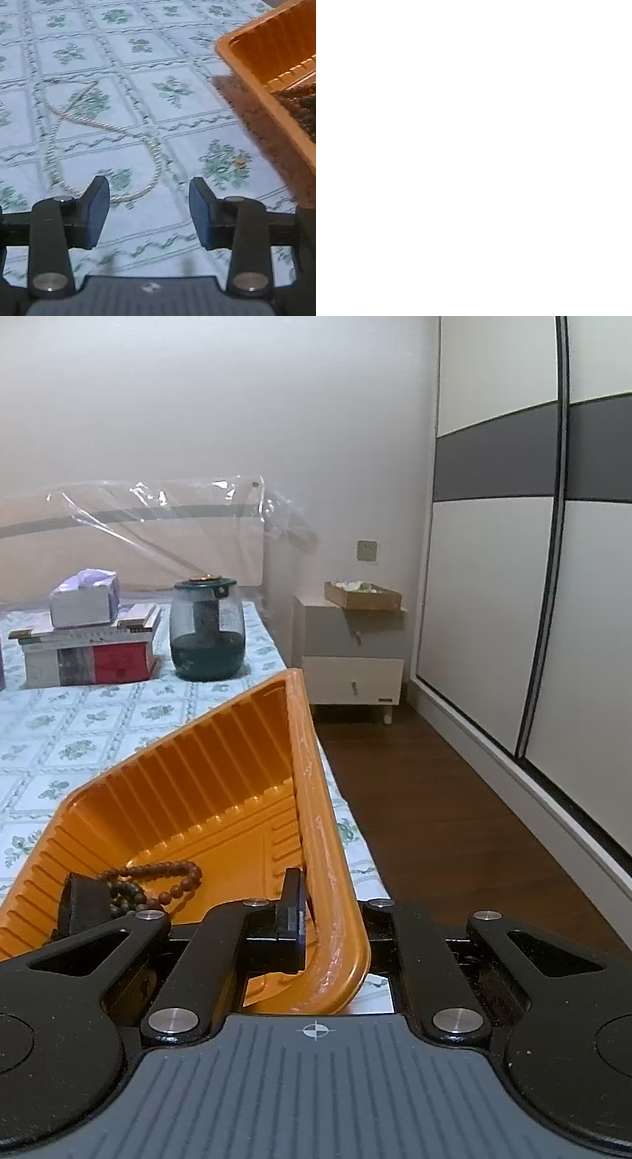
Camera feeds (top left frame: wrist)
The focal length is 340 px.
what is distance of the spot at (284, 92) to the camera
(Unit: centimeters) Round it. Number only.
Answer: 33
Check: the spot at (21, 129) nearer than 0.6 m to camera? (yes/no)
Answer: Yes.
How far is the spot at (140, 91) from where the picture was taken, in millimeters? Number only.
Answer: 329
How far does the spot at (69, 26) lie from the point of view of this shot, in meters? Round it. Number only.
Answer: 0.42
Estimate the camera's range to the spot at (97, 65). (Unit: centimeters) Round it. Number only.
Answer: 36
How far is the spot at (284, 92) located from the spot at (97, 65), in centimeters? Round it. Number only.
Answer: 20
